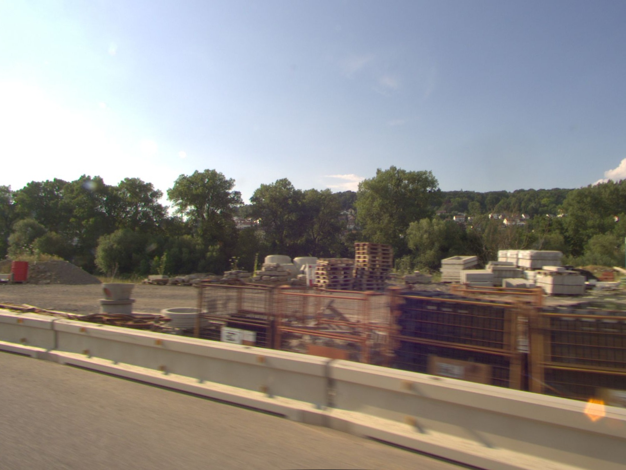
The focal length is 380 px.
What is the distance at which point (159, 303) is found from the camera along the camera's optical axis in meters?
10.8

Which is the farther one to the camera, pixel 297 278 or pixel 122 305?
pixel 297 278

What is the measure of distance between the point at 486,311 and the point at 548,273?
5717mm

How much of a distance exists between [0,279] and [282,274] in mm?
13196

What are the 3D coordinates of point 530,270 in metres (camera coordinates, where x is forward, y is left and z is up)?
(15.43, -8.94, -1.41)

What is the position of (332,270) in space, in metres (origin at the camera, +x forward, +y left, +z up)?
(14.64, -0.77, -1.29)

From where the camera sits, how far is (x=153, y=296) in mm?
12056

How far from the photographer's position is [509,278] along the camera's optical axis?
15867 mm

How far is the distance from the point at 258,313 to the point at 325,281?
493 cm

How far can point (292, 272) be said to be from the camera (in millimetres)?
16949

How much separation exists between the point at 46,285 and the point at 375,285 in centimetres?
1312

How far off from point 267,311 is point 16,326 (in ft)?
16.8

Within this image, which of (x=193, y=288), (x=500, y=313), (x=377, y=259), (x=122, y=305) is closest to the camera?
(x=122, y=305)

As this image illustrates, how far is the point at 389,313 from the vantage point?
945 cm

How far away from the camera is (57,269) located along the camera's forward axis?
1975 cm

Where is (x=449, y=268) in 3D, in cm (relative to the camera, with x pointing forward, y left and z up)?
(1715, -621, -147)

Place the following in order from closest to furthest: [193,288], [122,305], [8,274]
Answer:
[122,305] → [193,288] → [8,274]

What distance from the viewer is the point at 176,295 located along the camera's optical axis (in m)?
12.4

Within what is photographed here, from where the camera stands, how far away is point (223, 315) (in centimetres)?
899

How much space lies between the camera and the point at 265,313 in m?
9.20

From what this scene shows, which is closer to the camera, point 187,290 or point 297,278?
point 187,290

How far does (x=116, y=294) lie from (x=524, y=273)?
15368mm

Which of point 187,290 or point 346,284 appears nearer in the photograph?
point 187,290
